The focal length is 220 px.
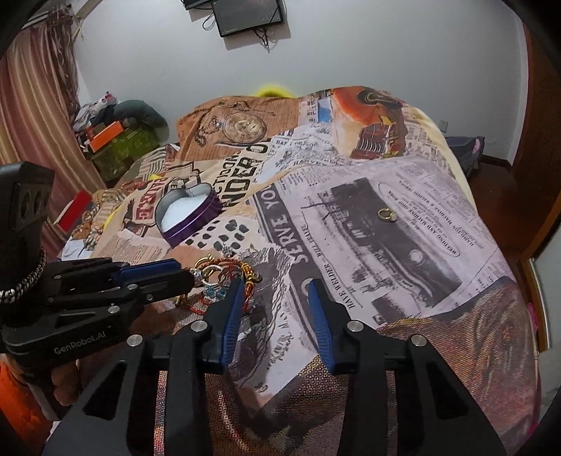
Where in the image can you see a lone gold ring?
[386,214]

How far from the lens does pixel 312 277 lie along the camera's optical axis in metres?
0.16

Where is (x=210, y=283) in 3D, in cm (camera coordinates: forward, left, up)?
(17.0, 5.2, -4.3)

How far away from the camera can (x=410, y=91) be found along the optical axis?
0.97 metres

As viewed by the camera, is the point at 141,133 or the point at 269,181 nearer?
the point at 269,181

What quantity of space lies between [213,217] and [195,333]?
23.8 cm

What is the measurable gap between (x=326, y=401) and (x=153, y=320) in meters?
0.14

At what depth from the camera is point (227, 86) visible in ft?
3.99

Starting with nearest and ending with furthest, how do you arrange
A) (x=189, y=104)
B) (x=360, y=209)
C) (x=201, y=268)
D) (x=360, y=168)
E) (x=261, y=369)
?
1. (x=261, y=369)
2. (x=201, y=268)
3. (x=360, y=209)
4. (x=360, y=168)
5. (x=189, y=104)

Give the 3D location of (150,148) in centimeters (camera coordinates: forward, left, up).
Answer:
(150.9, 103.9, 69.8)

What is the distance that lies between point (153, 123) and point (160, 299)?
179.7cm

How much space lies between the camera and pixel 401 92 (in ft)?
3.29

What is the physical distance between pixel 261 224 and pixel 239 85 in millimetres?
1409

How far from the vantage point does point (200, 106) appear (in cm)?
66.8

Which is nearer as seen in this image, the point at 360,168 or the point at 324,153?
the point at 360,168

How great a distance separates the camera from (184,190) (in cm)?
31.9

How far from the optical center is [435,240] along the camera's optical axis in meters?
0.17

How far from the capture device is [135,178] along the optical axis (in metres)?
0.93
